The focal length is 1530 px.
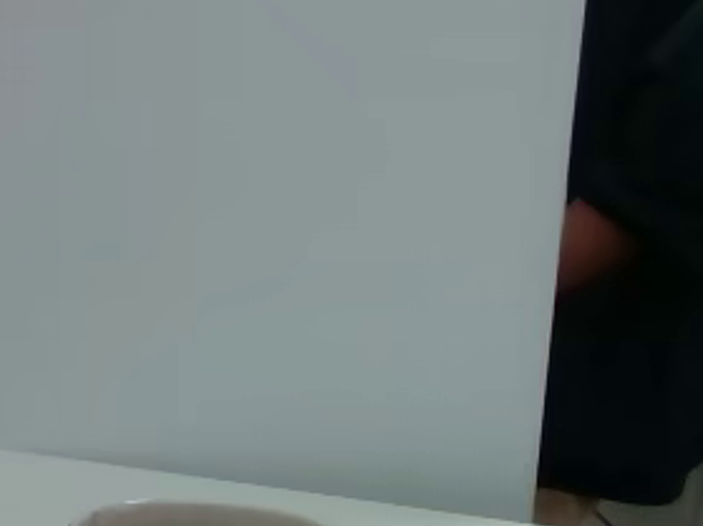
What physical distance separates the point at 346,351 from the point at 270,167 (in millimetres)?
119

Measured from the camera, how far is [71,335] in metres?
0.952

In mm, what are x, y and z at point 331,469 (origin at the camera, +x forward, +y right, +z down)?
(932, -11, 126)

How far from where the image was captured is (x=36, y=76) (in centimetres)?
93.8

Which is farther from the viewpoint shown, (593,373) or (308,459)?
(593,373)

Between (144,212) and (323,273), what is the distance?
0.116 metres

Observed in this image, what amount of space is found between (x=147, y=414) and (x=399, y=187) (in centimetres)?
21.0

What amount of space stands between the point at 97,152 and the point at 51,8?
9.0cm

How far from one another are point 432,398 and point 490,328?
54 millimetres

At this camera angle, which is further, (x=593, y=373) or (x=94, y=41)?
(x=593, y=373)

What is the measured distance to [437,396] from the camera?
92.1 cm

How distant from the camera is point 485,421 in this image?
36.15 inches

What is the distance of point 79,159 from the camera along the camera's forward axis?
940mm

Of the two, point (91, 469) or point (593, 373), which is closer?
point (91, 469)

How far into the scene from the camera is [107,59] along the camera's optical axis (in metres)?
0.931

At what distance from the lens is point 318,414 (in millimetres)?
932

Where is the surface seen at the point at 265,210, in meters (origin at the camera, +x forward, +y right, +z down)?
(0.926, -0.051, -0.032)

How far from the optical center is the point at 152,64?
0.927m

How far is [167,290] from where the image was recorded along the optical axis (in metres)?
0.940

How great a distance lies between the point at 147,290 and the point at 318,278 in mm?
108

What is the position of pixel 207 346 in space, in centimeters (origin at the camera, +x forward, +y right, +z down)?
(93.9, -8.8, 5.1)
